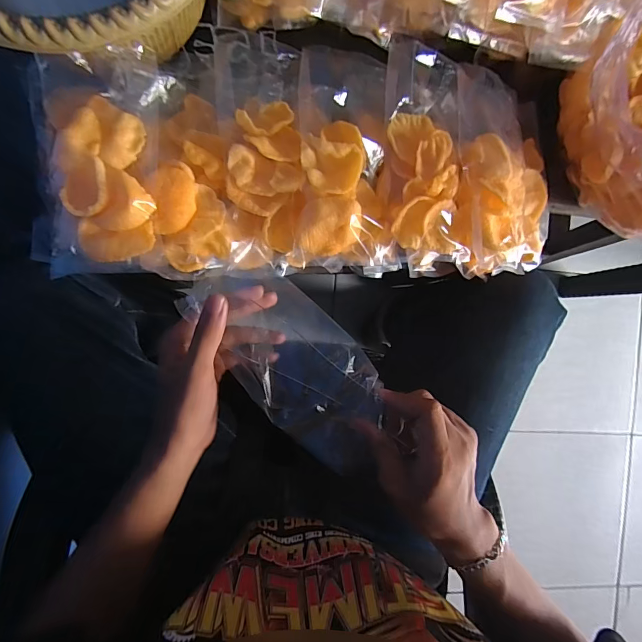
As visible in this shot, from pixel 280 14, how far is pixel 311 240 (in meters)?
0.224

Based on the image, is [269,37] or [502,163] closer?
[502,163]

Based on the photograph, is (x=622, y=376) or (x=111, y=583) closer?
(x=111, y=583)

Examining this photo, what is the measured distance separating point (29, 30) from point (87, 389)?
0.391 meters

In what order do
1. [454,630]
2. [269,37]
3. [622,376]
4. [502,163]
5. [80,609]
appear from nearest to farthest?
1. [454,630]
2. [80,609]
3. [502,163]
4. [269,37]
5. [622,376]

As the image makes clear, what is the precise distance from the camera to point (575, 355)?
3.262 feet

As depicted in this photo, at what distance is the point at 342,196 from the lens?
35.5 cm

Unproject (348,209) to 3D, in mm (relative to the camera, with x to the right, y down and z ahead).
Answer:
(25, -102, 357)

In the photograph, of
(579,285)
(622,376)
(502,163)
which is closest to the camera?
(502,163)

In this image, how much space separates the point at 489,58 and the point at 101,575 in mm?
631

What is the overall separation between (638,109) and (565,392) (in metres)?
0.799

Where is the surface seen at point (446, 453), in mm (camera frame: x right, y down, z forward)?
(90, 95, 278)

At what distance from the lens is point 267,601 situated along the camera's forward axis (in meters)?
0.292

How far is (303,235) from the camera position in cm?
36.1

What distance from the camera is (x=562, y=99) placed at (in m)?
0.427

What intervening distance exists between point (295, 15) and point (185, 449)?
41.4cm

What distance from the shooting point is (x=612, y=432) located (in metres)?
1.016

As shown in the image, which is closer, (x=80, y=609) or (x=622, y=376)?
(x=80, y=609)

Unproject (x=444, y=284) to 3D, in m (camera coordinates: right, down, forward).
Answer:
(0.209, -0.061, 0.653)

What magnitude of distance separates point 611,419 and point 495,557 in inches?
36.89

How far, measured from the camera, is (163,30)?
340mm

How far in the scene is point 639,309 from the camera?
3.182 ft

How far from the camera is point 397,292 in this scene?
2.450 ft
